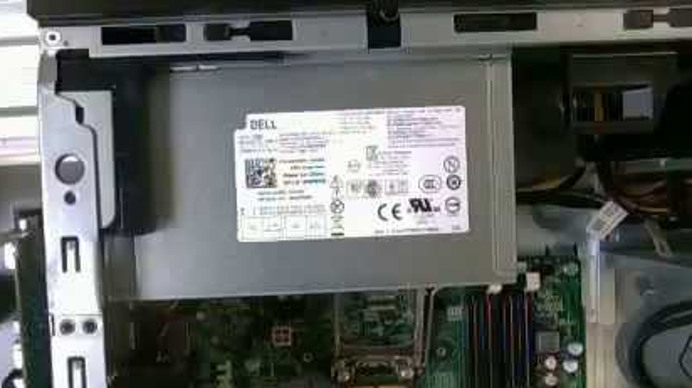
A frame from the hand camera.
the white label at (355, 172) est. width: 0.043 metres.
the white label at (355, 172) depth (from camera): 0.223 metres.
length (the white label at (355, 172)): 0.078 metres.
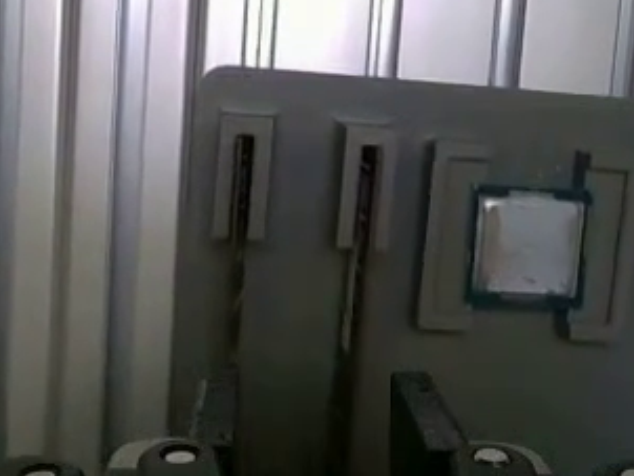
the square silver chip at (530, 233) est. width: 0.032 metres.
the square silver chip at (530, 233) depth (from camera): 0.247 metres.
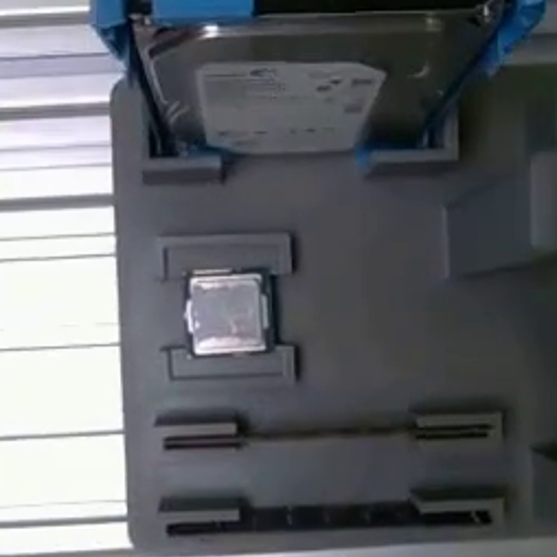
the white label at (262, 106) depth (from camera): 0.294 metres.
